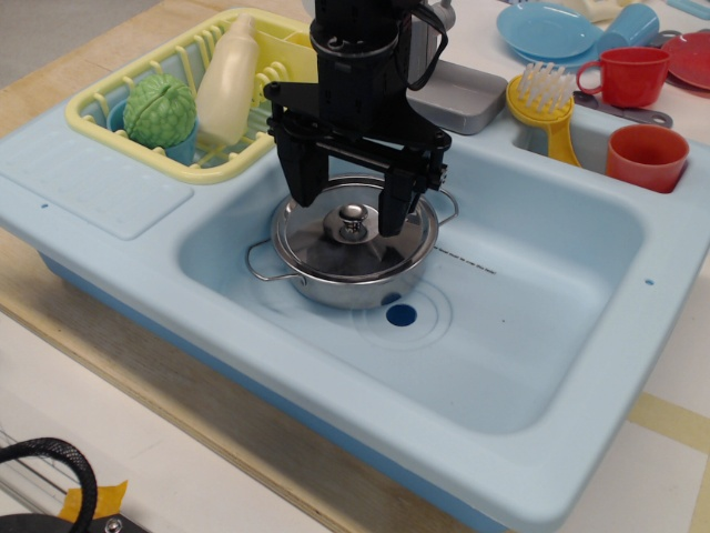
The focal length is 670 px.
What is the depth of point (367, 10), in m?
0.276
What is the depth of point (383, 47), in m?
0.293
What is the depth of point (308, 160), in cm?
37.1
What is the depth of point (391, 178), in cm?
33.5
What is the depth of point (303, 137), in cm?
35.2
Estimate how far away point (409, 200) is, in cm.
34.1
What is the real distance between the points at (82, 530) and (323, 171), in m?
0.222
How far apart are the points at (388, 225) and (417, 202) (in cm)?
2.3
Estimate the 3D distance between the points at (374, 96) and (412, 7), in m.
0.042
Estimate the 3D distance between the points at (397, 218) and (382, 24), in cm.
10.2
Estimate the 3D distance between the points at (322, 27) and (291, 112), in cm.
6.6
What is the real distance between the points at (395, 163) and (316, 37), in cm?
7.4
